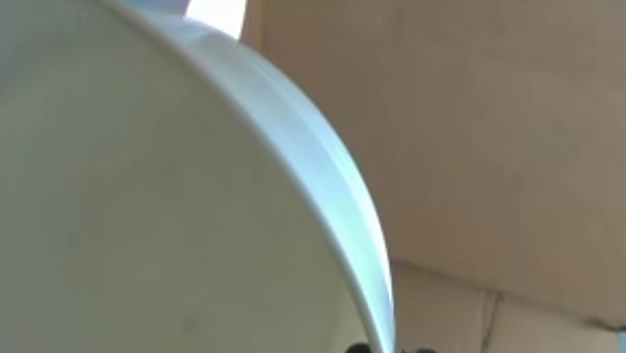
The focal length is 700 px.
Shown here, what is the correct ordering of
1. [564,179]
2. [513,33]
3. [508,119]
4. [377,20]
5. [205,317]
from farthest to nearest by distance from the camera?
[564,179] → [508,119] → [377,20] → [513,33] → [205,317]

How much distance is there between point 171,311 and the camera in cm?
14.6

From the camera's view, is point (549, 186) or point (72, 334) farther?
point (549, 186)

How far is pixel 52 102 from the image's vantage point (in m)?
0.134

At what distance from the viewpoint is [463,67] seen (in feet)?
2.416

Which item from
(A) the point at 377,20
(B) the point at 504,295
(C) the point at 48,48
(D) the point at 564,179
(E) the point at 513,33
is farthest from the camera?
(B) the point at 504,295

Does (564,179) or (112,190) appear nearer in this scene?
(112,190)

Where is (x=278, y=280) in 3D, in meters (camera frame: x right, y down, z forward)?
(-0.006, 0.020, 0.139)

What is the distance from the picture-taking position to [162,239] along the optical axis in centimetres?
14.4

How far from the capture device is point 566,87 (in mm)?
707

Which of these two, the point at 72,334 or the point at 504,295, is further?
the point at 504,295

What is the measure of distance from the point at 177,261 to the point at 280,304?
0.074 ft

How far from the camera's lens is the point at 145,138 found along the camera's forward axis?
0.136 metres

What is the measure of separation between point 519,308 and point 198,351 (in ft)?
3.895

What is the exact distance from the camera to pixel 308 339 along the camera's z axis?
14.0 centimetres

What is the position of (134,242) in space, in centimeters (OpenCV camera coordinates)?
(-3.5, 1.3, 14.5)

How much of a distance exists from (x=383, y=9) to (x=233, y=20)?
28.9 cm

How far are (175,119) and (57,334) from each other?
0.052 meters

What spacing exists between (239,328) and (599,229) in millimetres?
905

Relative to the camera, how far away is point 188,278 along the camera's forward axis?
14.5 cm

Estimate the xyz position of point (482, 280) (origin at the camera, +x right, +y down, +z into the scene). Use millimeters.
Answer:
(305, 186, 1238)

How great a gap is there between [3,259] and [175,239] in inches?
1.34

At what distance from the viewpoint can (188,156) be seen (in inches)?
5.38
